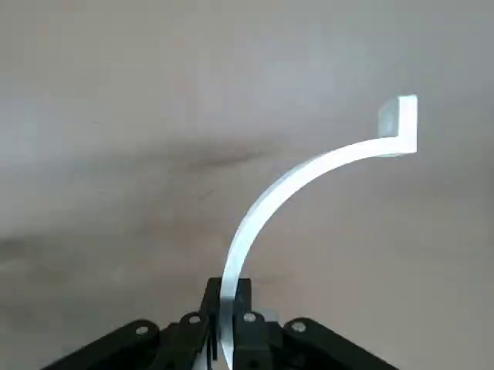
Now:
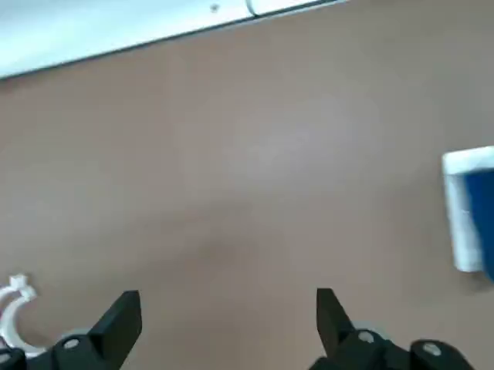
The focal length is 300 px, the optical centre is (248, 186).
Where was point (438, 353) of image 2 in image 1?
on the gripper
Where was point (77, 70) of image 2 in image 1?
out of view
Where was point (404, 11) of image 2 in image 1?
out of view
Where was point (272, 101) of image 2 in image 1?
out of view
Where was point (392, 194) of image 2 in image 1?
out of view
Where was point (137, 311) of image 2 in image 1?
on the gripper
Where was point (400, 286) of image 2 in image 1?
out of view
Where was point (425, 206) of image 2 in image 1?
out of view
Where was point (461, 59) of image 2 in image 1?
out of view
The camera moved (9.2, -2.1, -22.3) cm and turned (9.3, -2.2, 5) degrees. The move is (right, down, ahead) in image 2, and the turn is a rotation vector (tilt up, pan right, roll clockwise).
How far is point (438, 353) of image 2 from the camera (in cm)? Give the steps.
Match in image 1: it moves with the camera, so can't triangulate
Estimated depth ≈ 8.6 cm
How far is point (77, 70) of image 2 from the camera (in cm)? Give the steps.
Match in image 1: out of view, so can't triangulate
Estimated depth ≈ 57.4 cm
